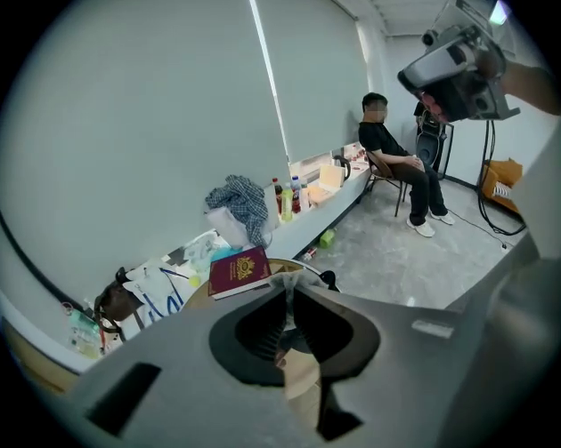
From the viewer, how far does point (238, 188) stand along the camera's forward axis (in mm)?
537

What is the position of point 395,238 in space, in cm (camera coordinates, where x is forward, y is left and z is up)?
(96.2, -101.3, -13.3)

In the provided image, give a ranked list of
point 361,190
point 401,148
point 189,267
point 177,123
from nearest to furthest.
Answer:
1. point 177,123
2. point 189,267
3. point 401,148
4. point 361,190

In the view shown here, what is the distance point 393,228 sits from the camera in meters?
1.05

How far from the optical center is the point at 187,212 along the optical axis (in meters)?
0.57

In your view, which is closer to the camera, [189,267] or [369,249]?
[189,267]

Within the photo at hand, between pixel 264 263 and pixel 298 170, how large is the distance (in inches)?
38.43

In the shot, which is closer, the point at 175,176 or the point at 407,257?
the point at 175,176

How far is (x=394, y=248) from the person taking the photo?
895 mm

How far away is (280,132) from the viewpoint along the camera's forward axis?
2.293 feet

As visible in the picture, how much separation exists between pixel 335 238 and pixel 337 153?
930 millimetres

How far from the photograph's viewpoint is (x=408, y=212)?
1.16 meters

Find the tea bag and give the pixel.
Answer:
(302,279)

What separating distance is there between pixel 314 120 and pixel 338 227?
951 millimetres

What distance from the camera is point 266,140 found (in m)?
0.68

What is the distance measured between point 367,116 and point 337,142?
430 millimetres

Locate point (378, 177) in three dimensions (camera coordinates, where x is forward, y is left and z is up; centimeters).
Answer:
(110.8, -97.0, 46.2)

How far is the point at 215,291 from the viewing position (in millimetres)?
411
